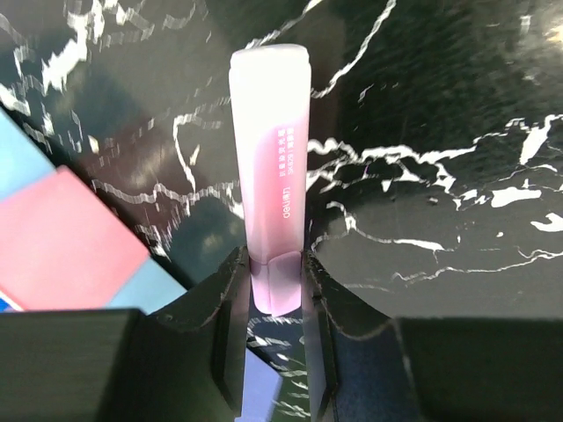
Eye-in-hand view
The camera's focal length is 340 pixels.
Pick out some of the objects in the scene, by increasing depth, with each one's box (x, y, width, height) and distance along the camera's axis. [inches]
1. pink and blue box: [0, 111, 281, 311]; 7.2 in
2. blue paper piece: [0, 109, 55, 91]; 7.4 in
3. blue paper piece: [106, 258, 80, 56]; 8.5 in
4. blue paper piece: [235, 349, 47, 73]; 9.9 in

